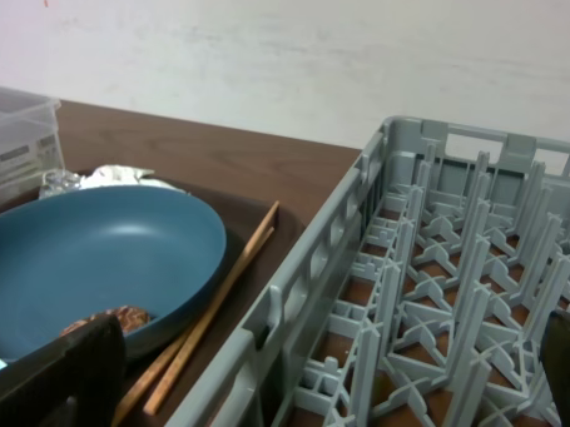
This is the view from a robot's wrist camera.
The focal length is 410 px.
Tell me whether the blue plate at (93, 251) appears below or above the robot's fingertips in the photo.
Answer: The blue plate at (93, 251) appears above the robot's fingertips in the photo.
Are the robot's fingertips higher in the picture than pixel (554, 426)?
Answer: Yes.
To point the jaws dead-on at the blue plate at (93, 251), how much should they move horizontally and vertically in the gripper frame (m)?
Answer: Go 0.222 metres to the left and 0.124 metres down.
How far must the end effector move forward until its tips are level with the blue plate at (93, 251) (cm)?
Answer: Approx. 24.1 centimetres.
